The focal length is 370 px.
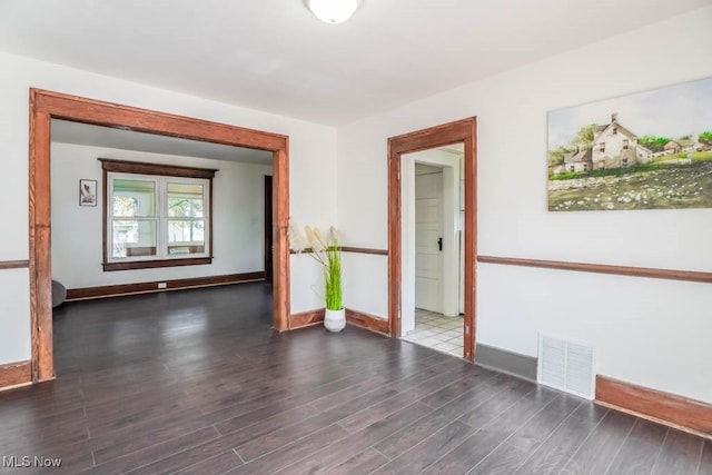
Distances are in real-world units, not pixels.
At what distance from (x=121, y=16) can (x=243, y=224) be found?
5.78 meters

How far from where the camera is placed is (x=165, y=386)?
109 inches

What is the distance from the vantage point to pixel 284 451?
1.98m

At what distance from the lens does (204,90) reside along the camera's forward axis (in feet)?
11.3

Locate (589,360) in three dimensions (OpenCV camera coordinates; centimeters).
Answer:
(163, 86, 257)

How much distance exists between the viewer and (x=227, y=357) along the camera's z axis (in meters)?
3.39

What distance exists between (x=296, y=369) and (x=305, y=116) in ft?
9.09

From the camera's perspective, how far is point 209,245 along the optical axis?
7.34 metres

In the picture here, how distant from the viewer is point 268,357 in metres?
3.41

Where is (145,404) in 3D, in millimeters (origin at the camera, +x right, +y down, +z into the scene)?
(-1428, 1130, 2492)

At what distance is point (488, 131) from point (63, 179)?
254 inches

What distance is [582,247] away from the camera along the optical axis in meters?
2.63

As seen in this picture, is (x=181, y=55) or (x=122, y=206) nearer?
(x=181, y=55)

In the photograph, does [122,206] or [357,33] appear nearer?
[357,33]

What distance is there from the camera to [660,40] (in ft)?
7.49

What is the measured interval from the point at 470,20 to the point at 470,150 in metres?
1.20

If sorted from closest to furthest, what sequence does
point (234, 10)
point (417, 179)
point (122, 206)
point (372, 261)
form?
point (234, 10), point (372, 261), point (417, 179), point (122, 206)

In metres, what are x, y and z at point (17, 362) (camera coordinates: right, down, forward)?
(-2.53, 0.93, 2.75)

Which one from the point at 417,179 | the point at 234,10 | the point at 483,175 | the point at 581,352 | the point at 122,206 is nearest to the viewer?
the point at 234,10

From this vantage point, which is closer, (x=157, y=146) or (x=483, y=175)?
(x=483, y=175)

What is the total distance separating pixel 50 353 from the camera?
9.50 ft

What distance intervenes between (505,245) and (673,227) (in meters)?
1.08

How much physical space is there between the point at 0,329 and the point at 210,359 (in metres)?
1.50
